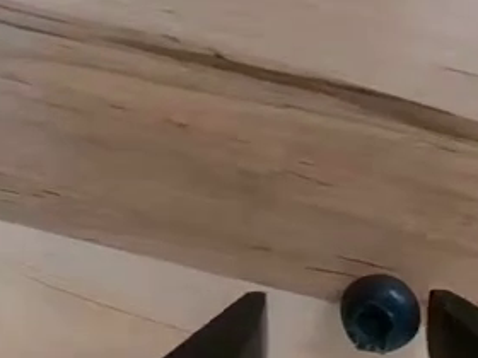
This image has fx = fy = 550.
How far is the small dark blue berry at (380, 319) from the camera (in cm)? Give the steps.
True span ≈ 1.6 cm
Edge pixels: (380, 275), (380, 353)
Span in pixels = 353 − 275 = 78 px
Depth = focal length × true span ÷ span in pixels = 550 × 1.6 ÷ 78 = 11.3 cm
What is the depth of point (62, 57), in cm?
9.2
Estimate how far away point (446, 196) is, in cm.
10.5
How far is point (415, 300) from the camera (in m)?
0.11
